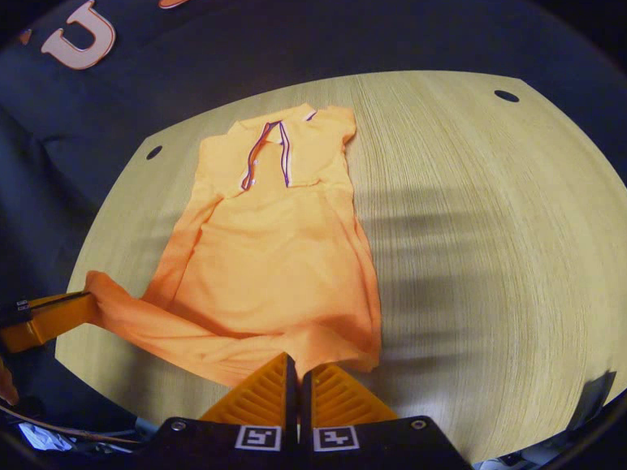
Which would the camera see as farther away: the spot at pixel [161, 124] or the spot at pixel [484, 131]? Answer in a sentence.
Between the spot at pixel [161, 124] and the spot at pixel [484, 131], the greater distance from the camera belongs to the spot at pixel [161, 124].
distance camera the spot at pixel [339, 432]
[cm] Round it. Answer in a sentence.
From the look of it, the spot at pixel [339, 432] is 6 centimeters from the camera.
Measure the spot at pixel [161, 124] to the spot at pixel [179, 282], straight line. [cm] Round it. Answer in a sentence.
The 3D distance between the spot at pixel [161, 124] and the spot at pixel [179, 282] comes to 64 centimeters.
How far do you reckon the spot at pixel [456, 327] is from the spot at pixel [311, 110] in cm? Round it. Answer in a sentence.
The spot at pixel [456, 327] and the spot at pixel [311, 110] are 42 centimeters apart.
